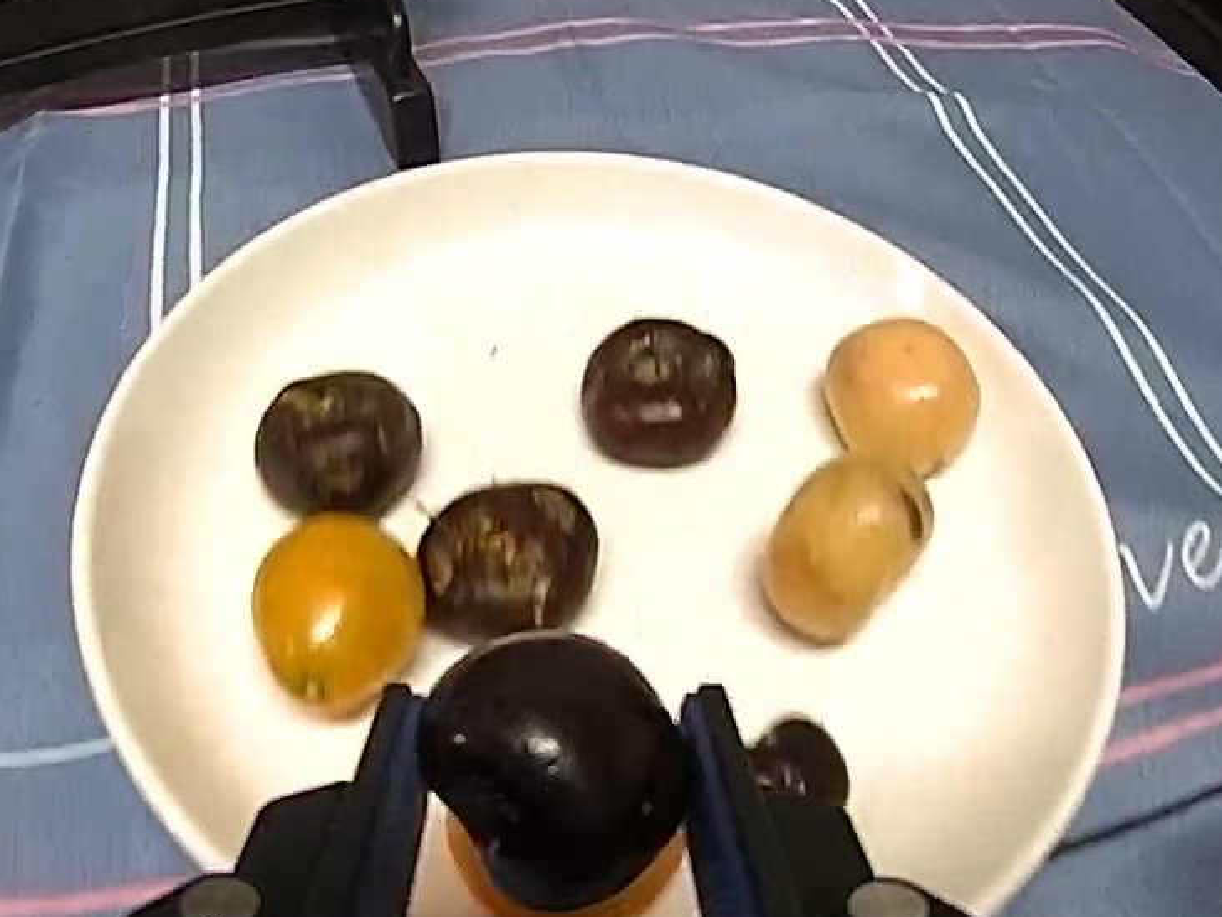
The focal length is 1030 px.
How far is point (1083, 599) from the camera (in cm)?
23.1
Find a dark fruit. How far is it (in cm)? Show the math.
Pixel: (339, 440)
Endpoints: (255, 445), (421, 445)
Size in the image = 421 − 255 = 166 px
Real size ≈ 4.2 cm
Distance = focal length × real size ÷ size in the image = 1030 × 4.2 ÷ 166 = 26.1 cm
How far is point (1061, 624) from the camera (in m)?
0.231
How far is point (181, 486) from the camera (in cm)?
24.9
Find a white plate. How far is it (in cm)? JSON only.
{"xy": [468, 280], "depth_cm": 30.9}
